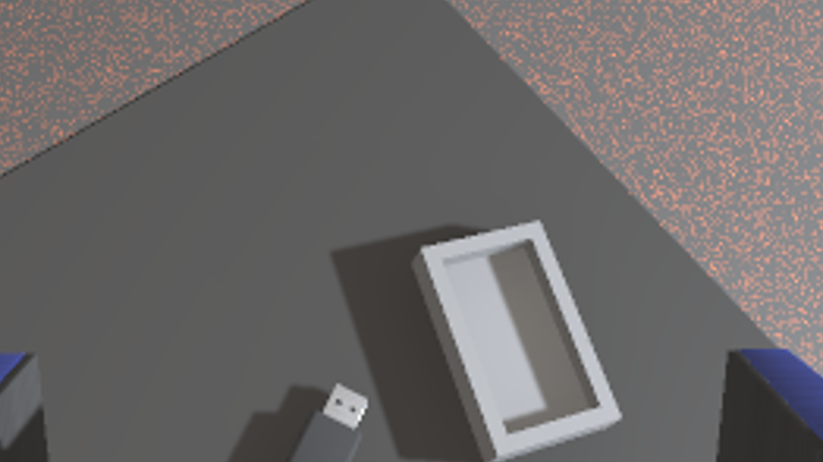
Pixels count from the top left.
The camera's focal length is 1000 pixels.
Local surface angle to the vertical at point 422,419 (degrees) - 90 degrees
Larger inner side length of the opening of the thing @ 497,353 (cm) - 6.6 cm
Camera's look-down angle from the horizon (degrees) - 61 degrees
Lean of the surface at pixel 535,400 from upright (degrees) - 90 degrees
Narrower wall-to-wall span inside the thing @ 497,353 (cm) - 3.6 cm
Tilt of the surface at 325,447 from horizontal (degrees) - 0 degrees
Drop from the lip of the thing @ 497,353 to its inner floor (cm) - 0.8 cm
